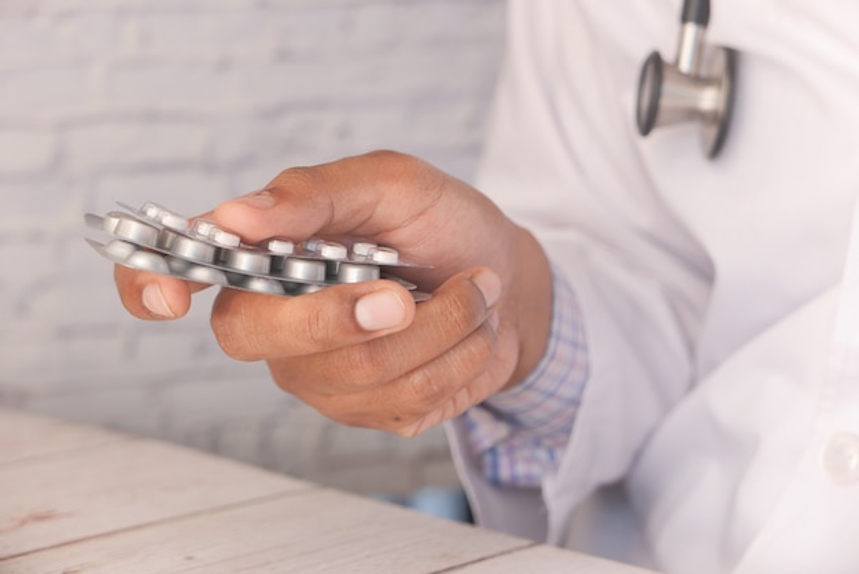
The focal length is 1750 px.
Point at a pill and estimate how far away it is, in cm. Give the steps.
Location: (131, 228)
Opposite edges: (104, 219), (157, 239)
Size in the image = √((157 - 104)² + (239 - 219)²) = 57 px
Actual size ≈ 1.6 cm
Depth = focal length × actual size / size in the image = 1750 × 1.6 / 57 = 49.1 cm
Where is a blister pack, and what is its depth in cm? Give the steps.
Location: (235, 257)
Opposite edges: (87, 240), (427, 295)
Size in the image = √((427 - 87)² + (295 - 240)²) = 344 px
Actual size ≈ 10.4 cm
Depth = focal length × actual size / size in the image = 1750 × 10.4 / 344 = 52.9 cm
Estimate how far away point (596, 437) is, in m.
0.776
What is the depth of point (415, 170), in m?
0.612
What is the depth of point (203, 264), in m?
0.521
